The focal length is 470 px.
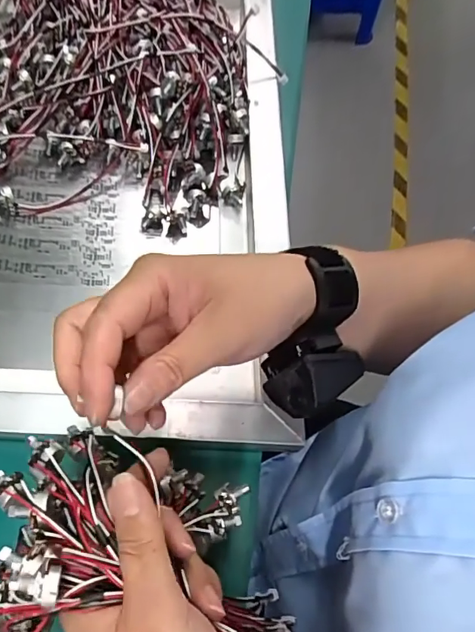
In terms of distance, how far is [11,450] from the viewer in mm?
298

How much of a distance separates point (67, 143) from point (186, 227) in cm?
12.7

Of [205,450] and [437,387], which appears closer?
[437,387]

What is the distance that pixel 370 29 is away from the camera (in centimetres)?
197.4

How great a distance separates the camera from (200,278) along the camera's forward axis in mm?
232

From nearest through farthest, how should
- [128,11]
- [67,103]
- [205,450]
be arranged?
1. [205,450]
2. [67,103]
3. [128,11]

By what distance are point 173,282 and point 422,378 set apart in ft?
0.405

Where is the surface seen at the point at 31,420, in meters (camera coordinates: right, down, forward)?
(-0.140, 0.070, 0.294)

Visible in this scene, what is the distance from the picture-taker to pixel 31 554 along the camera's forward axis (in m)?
0.172

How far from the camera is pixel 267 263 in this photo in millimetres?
261

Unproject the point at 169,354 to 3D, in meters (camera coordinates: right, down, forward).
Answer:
(-0.032, 0.019, 0.215)

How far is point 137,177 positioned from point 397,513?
1.170 ft

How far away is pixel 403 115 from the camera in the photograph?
5.946 ft

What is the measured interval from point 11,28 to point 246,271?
417 millimetres

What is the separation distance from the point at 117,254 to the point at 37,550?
0.902ft

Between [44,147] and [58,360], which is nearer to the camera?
[58,360]

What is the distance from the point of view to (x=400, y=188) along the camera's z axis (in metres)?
1.661

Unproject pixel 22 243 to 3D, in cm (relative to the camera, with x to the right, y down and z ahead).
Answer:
(-18.2, -5.9, 39.1)

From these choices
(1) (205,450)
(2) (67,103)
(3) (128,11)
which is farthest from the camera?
(3) (128,11)

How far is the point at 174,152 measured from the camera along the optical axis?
0.430 metres

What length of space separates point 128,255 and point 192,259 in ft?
0.595

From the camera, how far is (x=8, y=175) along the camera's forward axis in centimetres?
42.6

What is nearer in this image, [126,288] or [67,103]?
[126,288]
